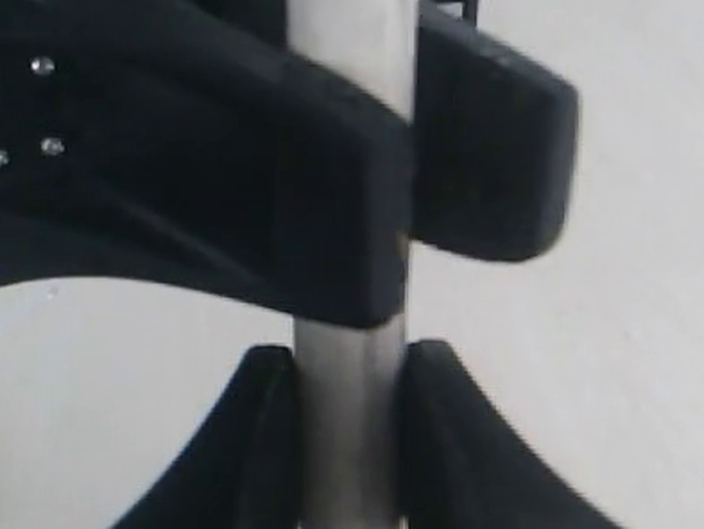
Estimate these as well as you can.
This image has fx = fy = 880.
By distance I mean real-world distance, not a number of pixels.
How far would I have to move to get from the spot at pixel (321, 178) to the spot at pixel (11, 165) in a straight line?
0.046 m.
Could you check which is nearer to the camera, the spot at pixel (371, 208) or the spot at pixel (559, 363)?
The spot at pixel (371, 208).
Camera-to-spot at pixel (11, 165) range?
0.115 m.
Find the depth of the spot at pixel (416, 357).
0.111 m.
